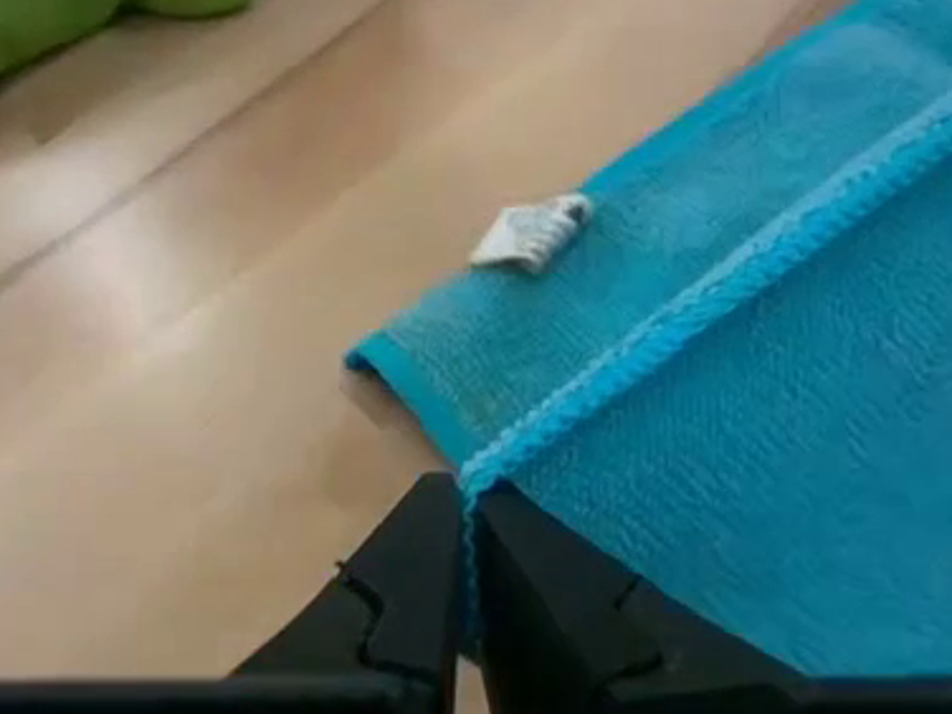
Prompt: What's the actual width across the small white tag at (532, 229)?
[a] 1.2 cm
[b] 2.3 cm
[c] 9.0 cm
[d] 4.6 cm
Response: [b]

